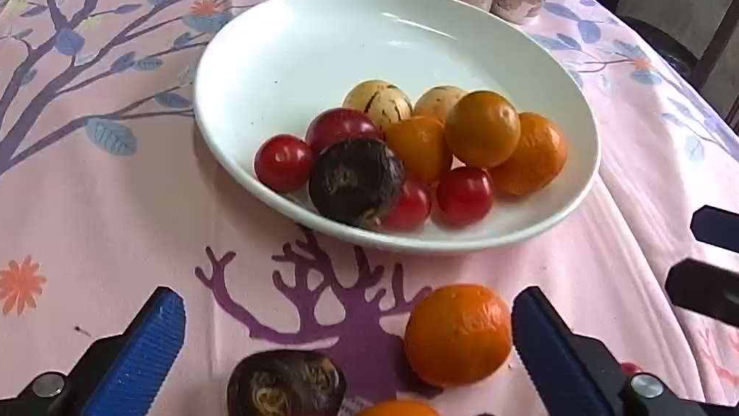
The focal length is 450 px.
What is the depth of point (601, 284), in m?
0.219
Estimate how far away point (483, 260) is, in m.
0.224
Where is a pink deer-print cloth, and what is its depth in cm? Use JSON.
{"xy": [14, 175], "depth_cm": 22.3}
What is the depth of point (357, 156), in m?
0.194
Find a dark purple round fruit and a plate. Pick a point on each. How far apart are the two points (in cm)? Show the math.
Dark purple round fruit: pixel (354, 182), depth ≈ 19.1 cm
Plate: pixel (286, 60), depth ≈ 30.8 cm
Gap across the image ≈ 9.5 cm
Depth gap = 30.8 - 19.1 = 11.7 cm
Total distance = sqrt(gap across the image^2 + depth gap^2) = sqrt(9.5^2 + 11.7^2) = 15.1 cm
